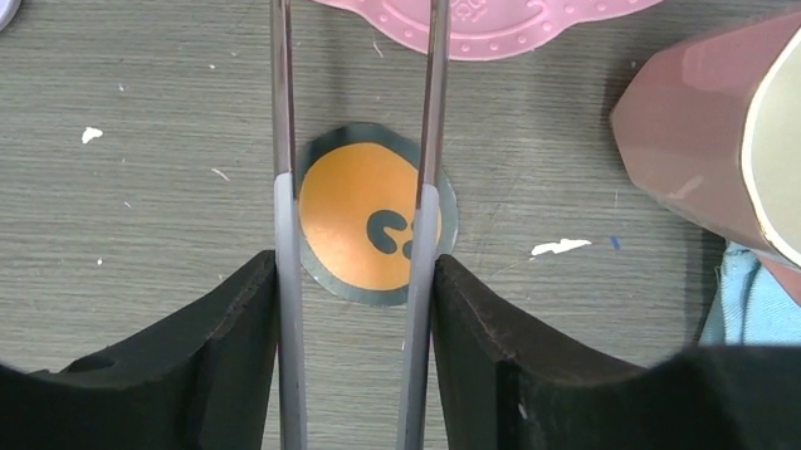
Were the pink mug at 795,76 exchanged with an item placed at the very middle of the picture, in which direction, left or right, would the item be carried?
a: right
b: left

a

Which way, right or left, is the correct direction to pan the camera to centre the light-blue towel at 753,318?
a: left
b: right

b

